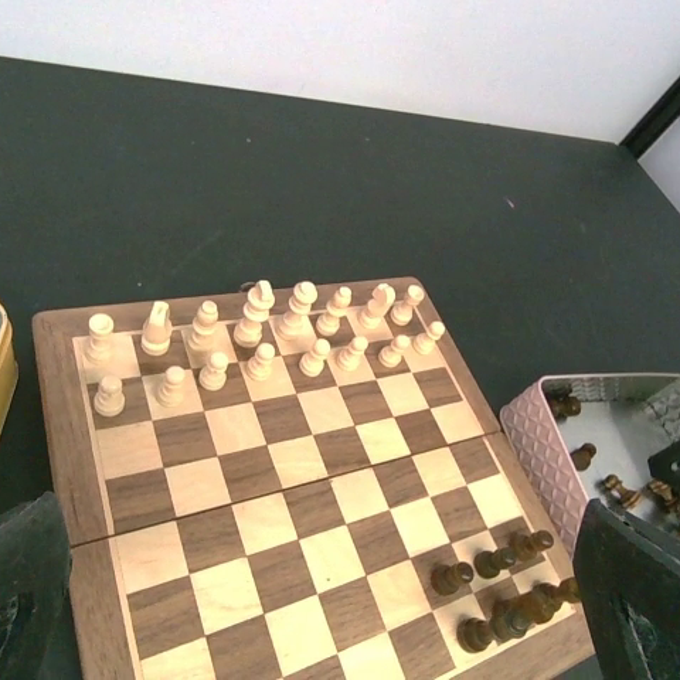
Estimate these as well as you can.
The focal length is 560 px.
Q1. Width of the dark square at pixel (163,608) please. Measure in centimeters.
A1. 3 centimeters.

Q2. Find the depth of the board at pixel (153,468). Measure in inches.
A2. 12 inches.

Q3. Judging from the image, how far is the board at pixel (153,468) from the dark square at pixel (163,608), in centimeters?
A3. 7 centimeters.

